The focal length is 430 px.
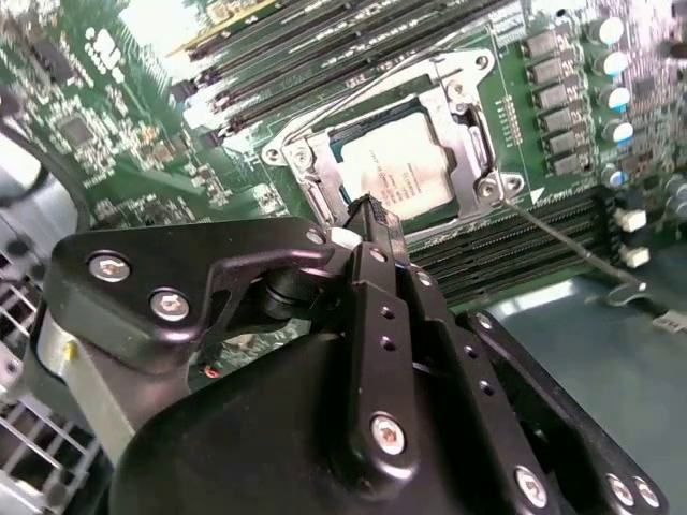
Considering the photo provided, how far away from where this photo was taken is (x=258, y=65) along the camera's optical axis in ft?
0.552

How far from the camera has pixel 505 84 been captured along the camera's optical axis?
17.3 cm

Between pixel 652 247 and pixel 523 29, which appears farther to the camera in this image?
pixel 652 247

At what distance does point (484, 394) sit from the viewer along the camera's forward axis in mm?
84

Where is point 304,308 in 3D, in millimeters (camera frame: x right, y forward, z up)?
(-10, 114, -15)

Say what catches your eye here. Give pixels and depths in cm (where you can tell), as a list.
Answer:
- cpu (405, 168): 18.3 cm
- thin lever wire (581, 250)
- board (64, 96): 17.9 cm

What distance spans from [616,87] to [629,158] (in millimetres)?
34

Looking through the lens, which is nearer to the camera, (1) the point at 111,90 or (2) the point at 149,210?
(1) the point at 111,90

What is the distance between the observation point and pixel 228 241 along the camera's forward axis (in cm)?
9.6

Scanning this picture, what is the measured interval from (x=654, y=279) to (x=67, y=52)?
0.909 feet

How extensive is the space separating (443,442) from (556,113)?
149 millimetres

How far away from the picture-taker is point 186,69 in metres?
0.160

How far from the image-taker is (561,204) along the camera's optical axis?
19.7cm

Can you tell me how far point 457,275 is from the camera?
0.715ft

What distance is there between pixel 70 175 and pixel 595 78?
0.230 m

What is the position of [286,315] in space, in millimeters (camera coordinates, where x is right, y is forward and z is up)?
(-15, 112, -16)

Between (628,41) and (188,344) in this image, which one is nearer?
(188,344)

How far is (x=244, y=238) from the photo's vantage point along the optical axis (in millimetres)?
100
